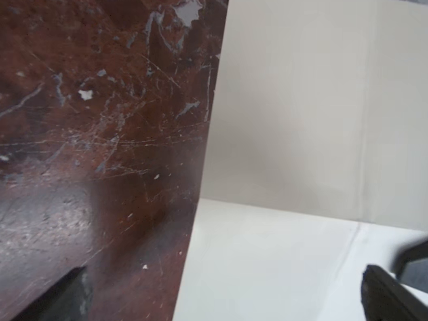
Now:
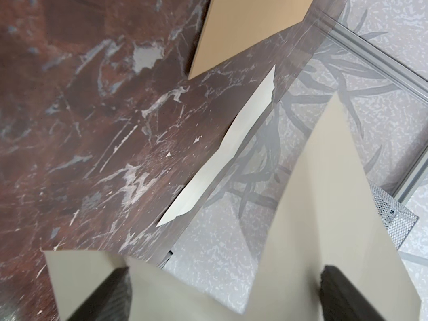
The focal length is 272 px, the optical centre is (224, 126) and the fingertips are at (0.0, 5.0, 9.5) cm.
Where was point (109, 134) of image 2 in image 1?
[201, 81]
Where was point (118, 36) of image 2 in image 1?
[157, 7]
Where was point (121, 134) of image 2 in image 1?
[210, 79]
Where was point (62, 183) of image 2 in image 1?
[191, 126]
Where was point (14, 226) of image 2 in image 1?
[178, 161]
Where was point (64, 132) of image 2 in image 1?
[166, 86]
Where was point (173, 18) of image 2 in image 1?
out of view
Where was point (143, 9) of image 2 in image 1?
out of view
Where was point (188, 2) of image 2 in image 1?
out of view
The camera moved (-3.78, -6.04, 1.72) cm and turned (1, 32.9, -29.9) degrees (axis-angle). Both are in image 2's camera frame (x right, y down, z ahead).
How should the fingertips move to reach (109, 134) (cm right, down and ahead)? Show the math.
Match in image 1: (201, 81)
Lens distortion: small
Corrected for the turn = (201, 81) rotated by (-1, -32.9, 29.9) degrees = (57, 24)
Shift in y = 24 - 134 = -110 px
Pixels from centre = 24 - 126 = -102 px
Depth = (focal length * move down - pixels from centre * move ahead) / shift = (272 * (-6.04) - (-102) * 1.72) / (-110) = (-1642.88 - (-175.44)) / (-110) = -1467.44 / (-110) = 13.3 cm
Right of the camera = (x - centre x) * depth / focal length = (109 - 224) * 13.3 / 272 = -5.6 cm
Down from the camera = (y - centre y) * depth / focal length = (134 - 126) * 13.3 / 272 = 0.4 cm
From the fingertips = (right, down, depth) - fingertips = (-5.6, 0.4, 13.3) - (0.0, 5.0, 9.5) = (-5.6, -4.6, 3.8) cm
Between the fingers? no
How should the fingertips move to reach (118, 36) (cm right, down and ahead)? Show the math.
Match in image 1: (157, 7)
Lens distortion: small
Corrected for the turn = (157, 7) rotated by (-1, -32.9, 29.9) degrees = (53, -90)
Shift in y = -90 - 36 = -126 px
Pixels from centre = -90 - 126 = -216 px
Depth = (focal length * move down - pixels from centre * move ahead) / shift = (272 * (-6.04) - (-216) * 1.72) / (-126) = (-1642.88 - (-371.52)) / (-126) = -1271.36 / (-126) = 10.1 cm
Right of the camera: about -4.0 cm
Down from the camera: about -3.1 cm
From the fingertips = (right, down, depth) - fingertips = (-4.0, -3.1, 10.1) - (0.0, 5.0, 9.5) = (-4.0, -8.1, 0.6) cm
Between the fingers? no
